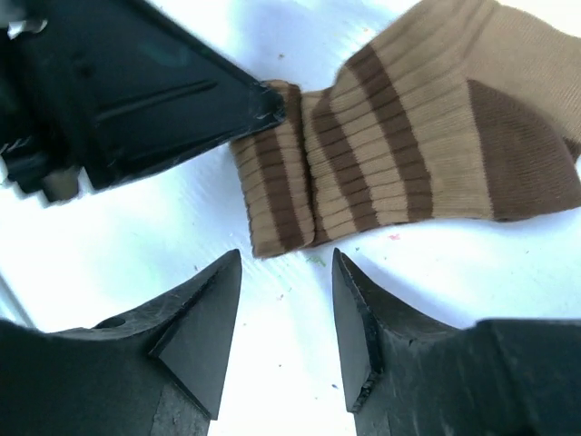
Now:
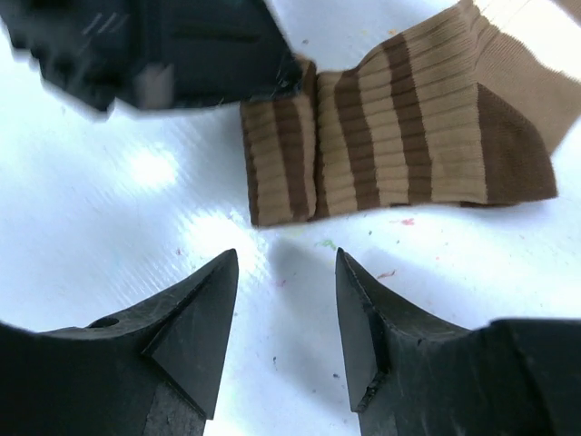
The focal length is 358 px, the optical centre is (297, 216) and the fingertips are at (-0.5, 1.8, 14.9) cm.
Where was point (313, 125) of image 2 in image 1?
[299, 153]
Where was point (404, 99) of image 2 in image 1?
[387, 111]
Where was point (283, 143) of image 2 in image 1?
[267, 178]
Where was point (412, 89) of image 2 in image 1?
[395, 98]
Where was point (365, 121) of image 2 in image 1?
[347, 142]
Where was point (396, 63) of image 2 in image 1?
[369, 76]
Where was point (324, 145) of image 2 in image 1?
[314, 171]
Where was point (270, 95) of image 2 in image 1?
[245, 133]
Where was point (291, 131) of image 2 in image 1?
[274, 163]
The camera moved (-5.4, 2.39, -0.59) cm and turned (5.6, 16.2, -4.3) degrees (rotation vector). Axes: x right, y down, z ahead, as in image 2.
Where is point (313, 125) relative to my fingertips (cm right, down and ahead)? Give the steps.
Same point in image 1: (299, 153)
Lens distortion: small
Without the rotation = (299, 153) rotated by (-5.6, -16.2, 4.3) degrees = (199, 184)
Shift in x = 199 - 313 = -114 px
Pixels from centre = 199 - 297 = -98 px
Depth = (focal length · move right - pixels from centre · move ahead) / shift = (358 · (-5.4) - (-98) · (-0.59)) / (-114) = (-1933.2 - 57.82) / (-114) = -1991.02 / (-114) = 17.5 cm
Right of the camera = (x - centre x) · depth / focal length = (313 - 297) · 17.5 / 358 = 0.8 cm
Down from the camera = (y - centre y) · depth / focal length = (125 - 216) · 17.5 / 358 = -4.4 cm
From the fingertips = (right, down, depth) - fingertips = (0.8, -4.4, 17.5) - (-0.5, 1.8, 14.9) = (1.3, -6.2, 2.6) cm
Between the fingers? no
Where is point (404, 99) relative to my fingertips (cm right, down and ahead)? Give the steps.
Same point in image 1: (387, 111)
Lens distortion: small
Without the rotation = (387, 111) rotated by (-5.6, -16.2, 4.3) degrees = (289, 154)
Shift in x = 289 - 404 = -115 px
Pixels from centre = 289 - 297 = -8 px
Depth = (focal length · move right - pixels from centre · move ahead) / shift = (358 · (-5.4) - (-8) · (-0.59)) / (-115) = (-1933.2 - 4.72) / (-115) = -1937.92 / (-115) = 16.9 cm
Right of the camera = (x - centre x) · depth / focal length = (404 - 297) · 16.9 / 358 = 5.1 cm
Down from the camera = (y - centre y) · depth / focal length = (99 - 216) · 16.9 / 358 = -5.5 cm
From the fingertips = (right, down, depth) - fingertips = (5.1, -5.5, 16.9) - (-0.5, 1.8, 14.9) = (5.6, -7.3, 2.0) cm
Between the fingers? no
